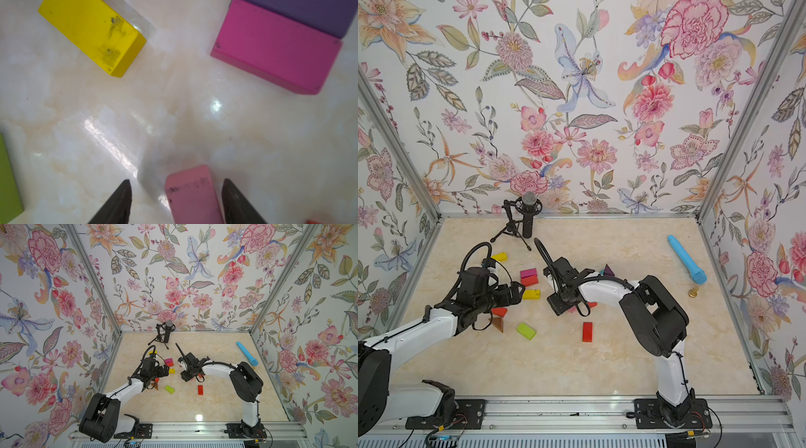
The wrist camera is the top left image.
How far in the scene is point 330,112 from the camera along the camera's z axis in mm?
95

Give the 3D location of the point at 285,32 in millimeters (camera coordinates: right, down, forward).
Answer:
(56, -39, 79)

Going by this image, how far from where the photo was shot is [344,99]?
9.4 cm

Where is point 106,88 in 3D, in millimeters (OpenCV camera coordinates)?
(-50, -16, 105)

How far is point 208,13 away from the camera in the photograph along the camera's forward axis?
0.310 ft

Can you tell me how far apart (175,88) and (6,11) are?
13.5 centimetres

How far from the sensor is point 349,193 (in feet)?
0.33

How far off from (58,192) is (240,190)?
13.1cm

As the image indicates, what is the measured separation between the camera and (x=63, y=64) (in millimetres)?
105

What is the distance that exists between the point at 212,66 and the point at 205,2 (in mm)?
38

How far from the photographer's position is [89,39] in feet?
0.29

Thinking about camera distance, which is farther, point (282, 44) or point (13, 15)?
point (13, 15)

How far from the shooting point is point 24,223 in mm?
120

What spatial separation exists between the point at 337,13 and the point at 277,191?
0.326 feet

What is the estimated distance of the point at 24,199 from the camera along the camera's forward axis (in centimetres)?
11.8

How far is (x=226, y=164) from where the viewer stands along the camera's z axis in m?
0.10

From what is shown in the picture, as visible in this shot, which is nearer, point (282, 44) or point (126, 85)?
point (282, 44)

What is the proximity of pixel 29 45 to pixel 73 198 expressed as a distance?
0.11m

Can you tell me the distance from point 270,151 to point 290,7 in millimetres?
78

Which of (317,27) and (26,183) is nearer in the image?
(317,27)

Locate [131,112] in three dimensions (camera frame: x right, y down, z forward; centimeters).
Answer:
(-3.3, 0.0, 10.5)
